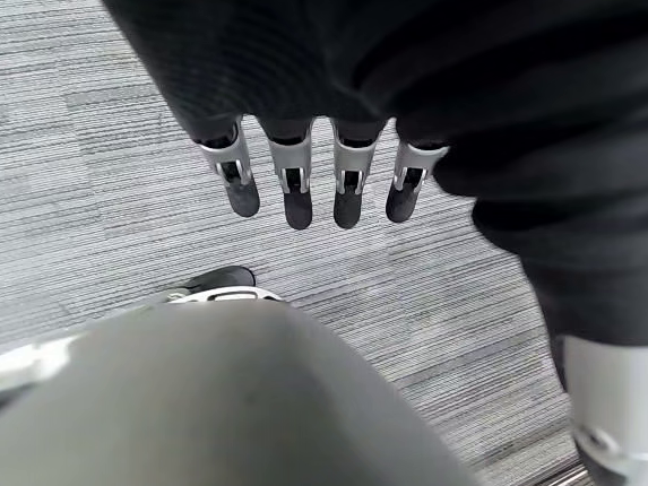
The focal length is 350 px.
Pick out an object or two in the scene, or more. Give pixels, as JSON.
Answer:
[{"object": "floor", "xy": [53, 180]}]

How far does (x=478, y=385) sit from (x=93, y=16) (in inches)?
32.23

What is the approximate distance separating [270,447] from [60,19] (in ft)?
2.06

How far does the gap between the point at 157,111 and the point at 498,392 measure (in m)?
0.72

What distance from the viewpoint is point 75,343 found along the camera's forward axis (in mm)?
137

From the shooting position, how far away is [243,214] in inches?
6.87

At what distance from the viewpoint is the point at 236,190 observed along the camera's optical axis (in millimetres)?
149

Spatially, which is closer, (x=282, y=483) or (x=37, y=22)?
(x=282, y=483)

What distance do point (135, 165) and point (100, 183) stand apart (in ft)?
0.17

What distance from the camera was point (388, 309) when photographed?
590 millimetres

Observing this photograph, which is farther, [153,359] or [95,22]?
[95,22]

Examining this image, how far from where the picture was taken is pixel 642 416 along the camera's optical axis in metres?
0.07

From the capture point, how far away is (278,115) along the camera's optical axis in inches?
3.32

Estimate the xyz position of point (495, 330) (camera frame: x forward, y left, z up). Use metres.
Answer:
(0.630, -0.308, -0.158)

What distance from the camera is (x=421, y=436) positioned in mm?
88

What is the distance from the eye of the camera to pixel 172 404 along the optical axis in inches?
3.46

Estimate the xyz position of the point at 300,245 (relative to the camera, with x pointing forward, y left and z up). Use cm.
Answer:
(55.9, 3.8, -0.5)

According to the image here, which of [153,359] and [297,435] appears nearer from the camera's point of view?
[297,435]
